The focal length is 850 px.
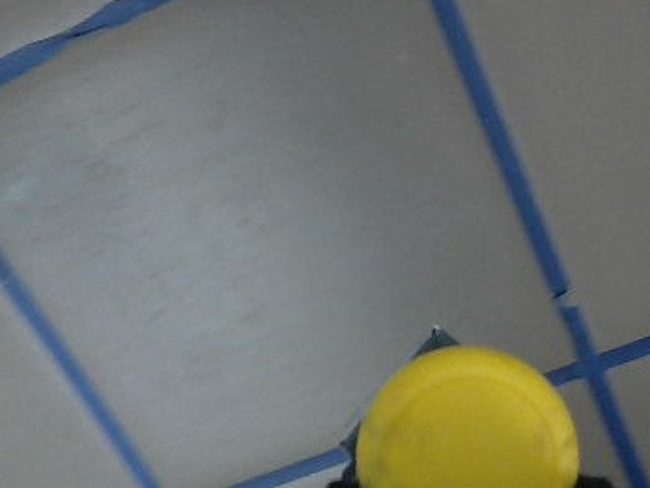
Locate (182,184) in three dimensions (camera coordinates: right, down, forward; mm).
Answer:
(-62, -26, 380)

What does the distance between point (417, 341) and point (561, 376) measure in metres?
0.072

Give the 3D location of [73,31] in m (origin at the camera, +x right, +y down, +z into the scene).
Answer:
(-0.103, -0.087, 0.356)

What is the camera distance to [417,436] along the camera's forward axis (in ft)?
0.489

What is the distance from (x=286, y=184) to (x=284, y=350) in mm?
86

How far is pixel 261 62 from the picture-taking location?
35.2 centimetres

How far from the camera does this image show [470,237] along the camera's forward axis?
37.4 cm

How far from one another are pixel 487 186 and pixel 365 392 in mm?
122

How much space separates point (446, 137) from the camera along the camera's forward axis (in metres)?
0.355

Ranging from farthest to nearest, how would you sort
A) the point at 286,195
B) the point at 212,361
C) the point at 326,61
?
the point at 212,361 > the point at 286,195 > the point at 326,61

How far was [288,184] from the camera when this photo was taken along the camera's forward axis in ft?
1.226

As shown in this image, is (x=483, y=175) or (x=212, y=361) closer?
(x=483, y=175)

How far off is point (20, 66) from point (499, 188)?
0.685 ft

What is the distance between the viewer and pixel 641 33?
1.070 feet

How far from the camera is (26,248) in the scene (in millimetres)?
404

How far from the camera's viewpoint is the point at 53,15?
35.4 cm

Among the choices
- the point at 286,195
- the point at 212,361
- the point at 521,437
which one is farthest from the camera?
the point at 212,361

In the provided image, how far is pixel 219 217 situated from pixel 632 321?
0.195 meters

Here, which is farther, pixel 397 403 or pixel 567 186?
pixel 567 186

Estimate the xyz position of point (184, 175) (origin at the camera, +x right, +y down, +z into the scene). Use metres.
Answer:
(-0.061, -0.030, 0.378)

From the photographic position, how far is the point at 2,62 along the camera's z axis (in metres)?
0.366

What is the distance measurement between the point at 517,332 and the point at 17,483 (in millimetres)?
277

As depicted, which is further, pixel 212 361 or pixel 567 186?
pixel 212 361
